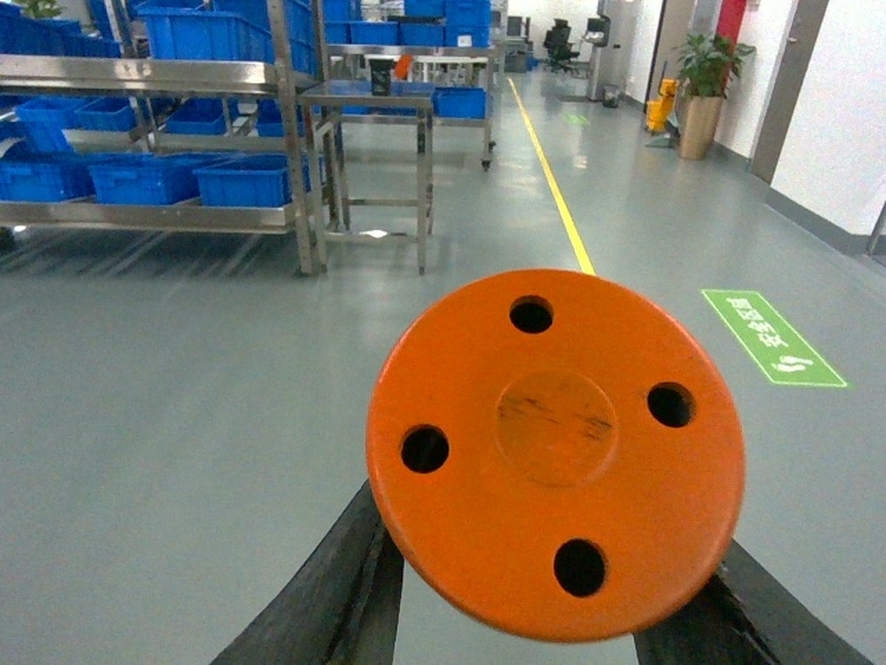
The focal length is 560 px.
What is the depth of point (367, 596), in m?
0.067
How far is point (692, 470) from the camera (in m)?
0.065
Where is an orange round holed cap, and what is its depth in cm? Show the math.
Position in the image: (555, 453)
Opposite edges: (367, 455), (742, 455)
Apparent size = 742 − 367 = 375 px
Real size ≈ 4.5 cm
Distance from the camera = focal length × real size / apparent size = 560 × 4.5 / 375 = 6.7 cm
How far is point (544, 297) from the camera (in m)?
0.068
